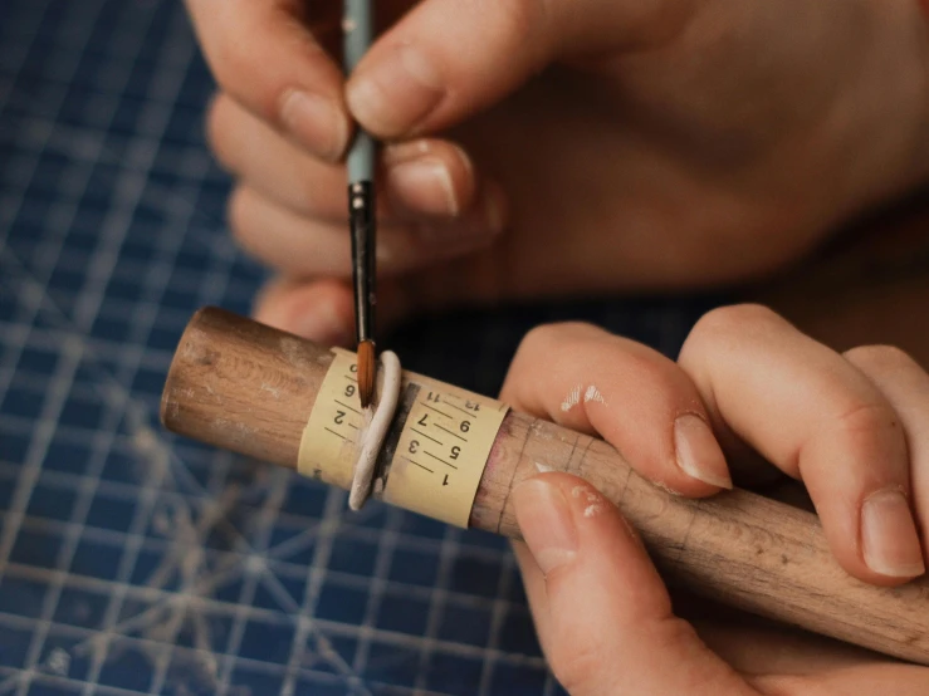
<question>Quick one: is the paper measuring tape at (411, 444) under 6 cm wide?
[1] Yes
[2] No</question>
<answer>[1] Yes</answer>
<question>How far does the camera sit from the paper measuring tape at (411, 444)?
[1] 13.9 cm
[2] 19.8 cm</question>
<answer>[2] 19.8 cm</answer>
